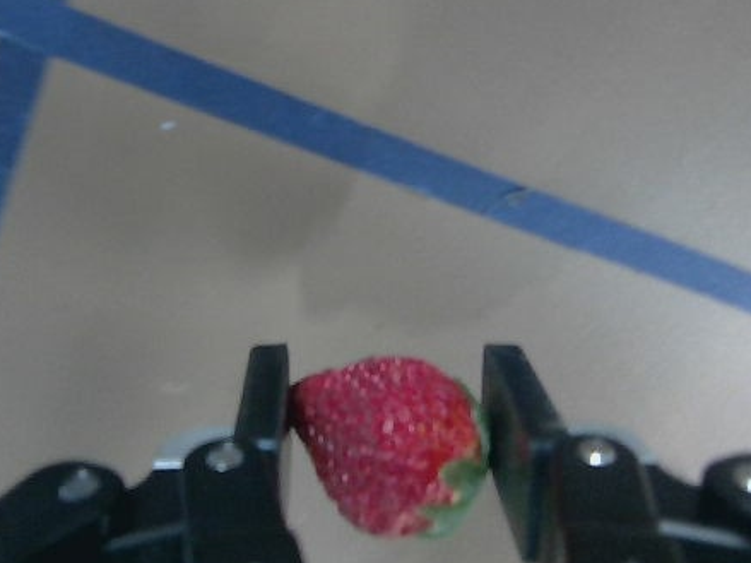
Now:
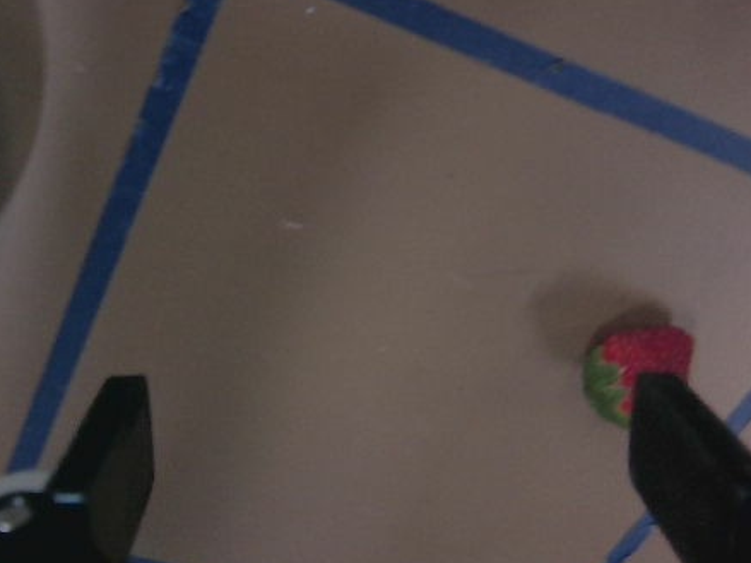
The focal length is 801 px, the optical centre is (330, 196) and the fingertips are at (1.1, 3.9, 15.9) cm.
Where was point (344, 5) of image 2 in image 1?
[216, 119]
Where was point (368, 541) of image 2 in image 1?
out of view
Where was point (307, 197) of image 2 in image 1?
[183, 360]
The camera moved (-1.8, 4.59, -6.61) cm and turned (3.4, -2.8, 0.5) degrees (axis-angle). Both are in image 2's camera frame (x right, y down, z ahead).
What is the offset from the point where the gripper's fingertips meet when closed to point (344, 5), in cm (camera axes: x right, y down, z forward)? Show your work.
In image 1: (216, 119)
Lens distortion: small
With the camera's turn undone = (216, 119) rotated by (-3.4, 2.8, -0.5) degrees = (256, 168)
Parallax in y = 168 - 5 = 163 px
Pixels from centre = 168 - 196 = -28 px
Depth = (focal length × move down - pixels from centre × move ahead) / parallax = (801 × 4.59 - (-28) × (-6.61)) / 163 = (3676.59 - 185.08) / 163 = 3491.51 / 163 = 21.4 cm
Right of the camera = (x - centre x) × depth / focal length = (344 - 330) × 21.4 / 801 = 0.4 cm
Down from the camera = (y - centre y) × depth / focal length = (5 - 196) × 21.4 / 801 = -5.1 cm
From the fingertips = (right, down, depth) - fingertips = (0.4, -5.1, 21.4) - (1.1, 3.9, 15.9) = (-0.7, -9.0, 5.5) cm
Between the fingers? no
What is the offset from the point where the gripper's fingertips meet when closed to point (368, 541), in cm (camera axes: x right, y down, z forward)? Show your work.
In image 1: out of view, so can't triangulate
Estimated depth ≈ 31.4 cm
Right of the camera = (x - centre x) × depth / focal length = (368 - 330) × 31.4 / 801 = 1.5 cm
Down from the camera = (y - centre y) × depth / focal length = (541 - 196) × 31.4 / 801 = 13.5 cm
From the fingertips = (right, down, depth) - fingertips = (1.5, 13.5, 31.4) - (1.1, 3.9, 15.9) = (0.4, 9.6, 15.5) cm
Between the fingers? no
